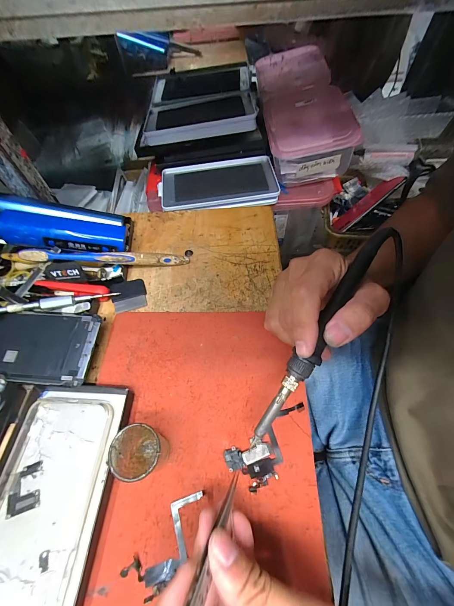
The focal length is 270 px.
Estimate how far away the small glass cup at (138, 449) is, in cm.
21.3
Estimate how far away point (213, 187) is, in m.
0.434
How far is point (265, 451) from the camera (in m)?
0.226
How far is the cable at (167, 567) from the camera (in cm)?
20.2
